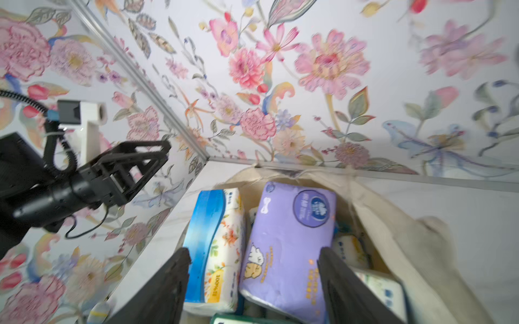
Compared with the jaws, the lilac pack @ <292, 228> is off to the right.
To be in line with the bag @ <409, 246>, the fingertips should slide 5.3 inches right.
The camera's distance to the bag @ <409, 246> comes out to 6.2 inches.
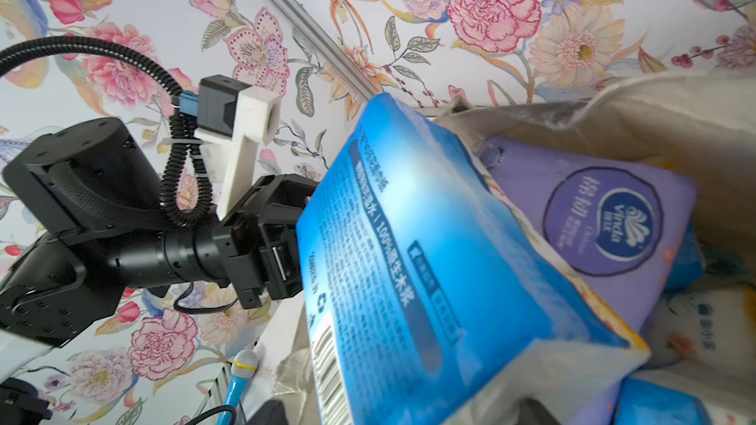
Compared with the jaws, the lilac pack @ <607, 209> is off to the right.
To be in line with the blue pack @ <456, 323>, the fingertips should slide 0.5 inches right.
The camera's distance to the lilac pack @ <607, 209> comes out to 5.5 inches.
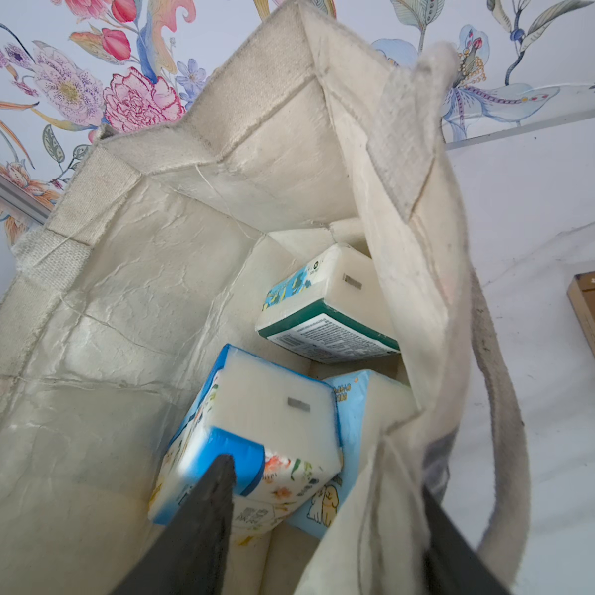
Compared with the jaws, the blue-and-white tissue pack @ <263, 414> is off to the left.
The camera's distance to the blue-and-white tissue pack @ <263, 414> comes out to 8.0 inches.
